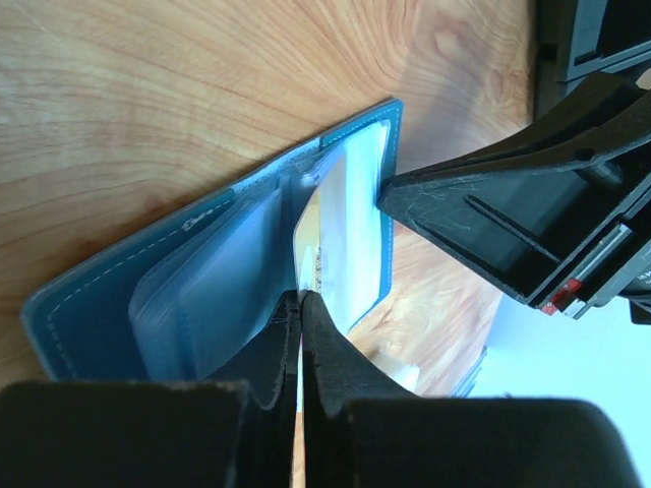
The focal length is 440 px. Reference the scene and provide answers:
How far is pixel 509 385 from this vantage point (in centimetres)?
79.3

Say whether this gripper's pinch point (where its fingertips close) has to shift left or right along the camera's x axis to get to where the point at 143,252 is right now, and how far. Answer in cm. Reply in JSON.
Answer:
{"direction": "left", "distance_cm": 3.3}

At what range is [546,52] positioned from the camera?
1.188 feet

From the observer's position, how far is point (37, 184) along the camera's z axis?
0.080 metres

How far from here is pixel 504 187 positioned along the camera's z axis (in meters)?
0.185

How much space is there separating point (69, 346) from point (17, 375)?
0.013m

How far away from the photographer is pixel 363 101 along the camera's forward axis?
0.552ft

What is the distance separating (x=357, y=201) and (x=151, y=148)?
94 mm

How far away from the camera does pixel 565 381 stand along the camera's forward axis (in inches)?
29.15

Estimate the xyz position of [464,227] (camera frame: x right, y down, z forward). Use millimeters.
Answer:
(60, -7, 193)

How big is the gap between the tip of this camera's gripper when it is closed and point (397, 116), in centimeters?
9.3

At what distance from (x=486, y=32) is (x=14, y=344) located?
27.1 cm

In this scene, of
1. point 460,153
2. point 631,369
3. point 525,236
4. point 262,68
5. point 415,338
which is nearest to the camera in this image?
point 262,68

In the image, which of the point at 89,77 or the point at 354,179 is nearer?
the point at 89,77

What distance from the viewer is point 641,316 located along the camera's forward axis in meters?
0.267

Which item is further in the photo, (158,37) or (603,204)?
(603,204)

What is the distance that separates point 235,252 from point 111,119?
4.4cm

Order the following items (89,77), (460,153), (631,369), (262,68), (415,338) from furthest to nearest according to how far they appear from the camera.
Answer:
1. (631,369)
2. (415,338)
3. (460,153)
4. (262,68)
5. (89,77)

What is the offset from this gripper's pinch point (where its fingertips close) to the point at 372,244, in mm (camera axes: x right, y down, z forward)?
(30, -19, 53)

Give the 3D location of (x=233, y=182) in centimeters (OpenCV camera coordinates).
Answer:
(-2.6, -1.7, 12.2)

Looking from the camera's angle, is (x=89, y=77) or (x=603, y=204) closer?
(x=89, y=77)

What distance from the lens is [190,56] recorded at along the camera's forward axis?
9.9 centimetres

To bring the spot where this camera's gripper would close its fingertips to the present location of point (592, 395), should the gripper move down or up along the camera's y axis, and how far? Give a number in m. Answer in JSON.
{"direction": "down", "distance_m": 0.226}

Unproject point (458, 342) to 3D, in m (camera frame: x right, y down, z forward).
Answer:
(0.156, 0.116, 0.526)

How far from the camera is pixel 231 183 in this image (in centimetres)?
12.1

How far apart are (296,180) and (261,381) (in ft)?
0.251
